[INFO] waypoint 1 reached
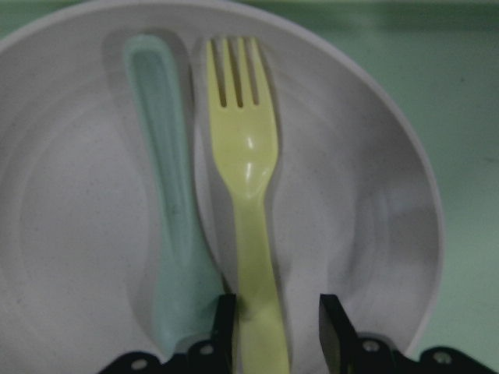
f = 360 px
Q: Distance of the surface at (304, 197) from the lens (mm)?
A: Approx. 154 mm.
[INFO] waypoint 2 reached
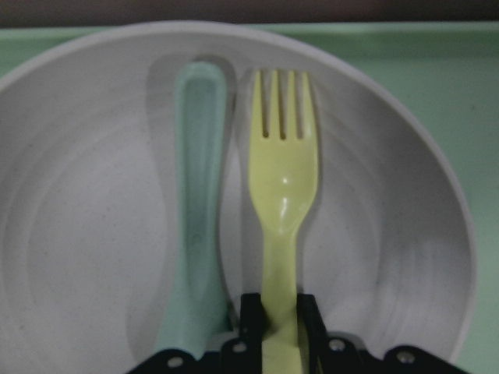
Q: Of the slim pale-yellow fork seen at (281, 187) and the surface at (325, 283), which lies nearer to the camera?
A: The slim pale-yellow fork seen at (281, 187).
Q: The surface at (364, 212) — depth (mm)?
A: Approx. 145 mm.
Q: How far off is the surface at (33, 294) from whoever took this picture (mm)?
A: Approx. 144 mm.
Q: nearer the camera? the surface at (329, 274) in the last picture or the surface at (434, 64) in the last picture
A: The surface at (434, 64) in the last picture.
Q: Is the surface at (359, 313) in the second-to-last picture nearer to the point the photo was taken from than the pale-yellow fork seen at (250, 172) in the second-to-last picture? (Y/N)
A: N.
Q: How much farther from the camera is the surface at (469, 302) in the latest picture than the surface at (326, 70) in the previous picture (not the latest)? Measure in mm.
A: 25 mm.
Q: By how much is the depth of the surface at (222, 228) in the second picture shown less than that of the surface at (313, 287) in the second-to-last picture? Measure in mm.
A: 28 mm.
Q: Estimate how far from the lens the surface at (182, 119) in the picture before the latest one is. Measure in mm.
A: Approx. 136 mm.
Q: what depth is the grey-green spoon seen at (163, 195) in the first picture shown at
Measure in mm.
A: Approx. 147 mm.
